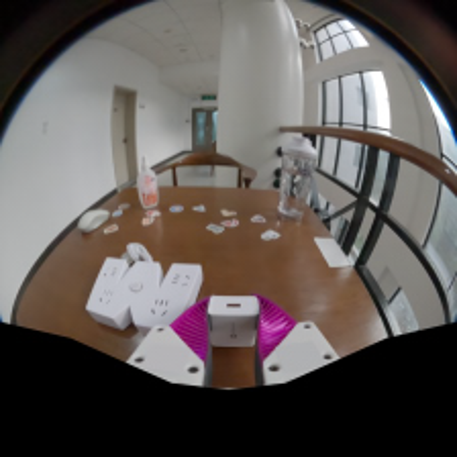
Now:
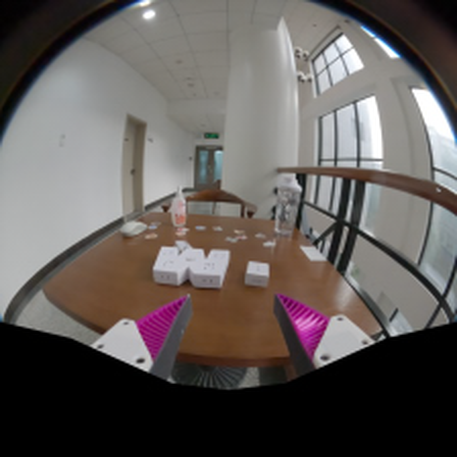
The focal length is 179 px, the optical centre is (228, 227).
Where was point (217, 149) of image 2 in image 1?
[215, 110]
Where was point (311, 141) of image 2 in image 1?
[314, 104]
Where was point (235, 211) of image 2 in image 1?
[231, 176]
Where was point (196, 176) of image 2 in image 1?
[194, 138]
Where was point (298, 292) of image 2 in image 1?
hidden
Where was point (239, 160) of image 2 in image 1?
[236, 118]
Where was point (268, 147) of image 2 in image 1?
[268, 105]
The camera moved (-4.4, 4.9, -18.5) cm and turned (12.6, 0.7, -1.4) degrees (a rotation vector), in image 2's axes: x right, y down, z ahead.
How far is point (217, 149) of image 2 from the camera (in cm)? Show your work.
In image 1: (215, 110)
Lens distortion: too large to triangulate
Depth by eye ~ 701.0 cm
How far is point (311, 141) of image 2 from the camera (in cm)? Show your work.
In image 1: (314, 104)
Lens distortion: too large to triangulate
Depth by eye ~ 528.8 cm
